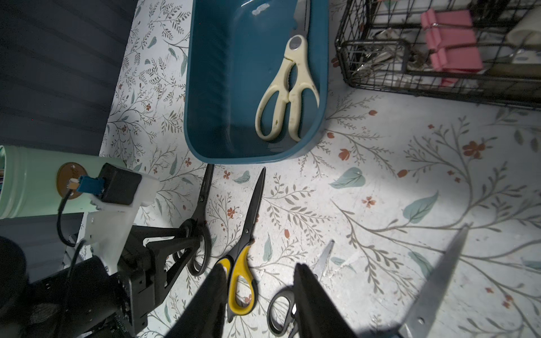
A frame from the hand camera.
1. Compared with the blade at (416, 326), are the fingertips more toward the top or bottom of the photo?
top
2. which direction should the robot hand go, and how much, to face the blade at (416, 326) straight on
right: 126 millimetres; down: 92 millimetres
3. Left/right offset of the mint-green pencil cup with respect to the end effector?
left: 337 millimetres
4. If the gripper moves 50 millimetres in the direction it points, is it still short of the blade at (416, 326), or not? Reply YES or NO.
NO
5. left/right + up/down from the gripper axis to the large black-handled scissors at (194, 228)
left: 101 millimetres; down: 113 millimetres
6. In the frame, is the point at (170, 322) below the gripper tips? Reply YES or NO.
YES
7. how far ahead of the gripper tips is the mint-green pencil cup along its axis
about 184 millimetres
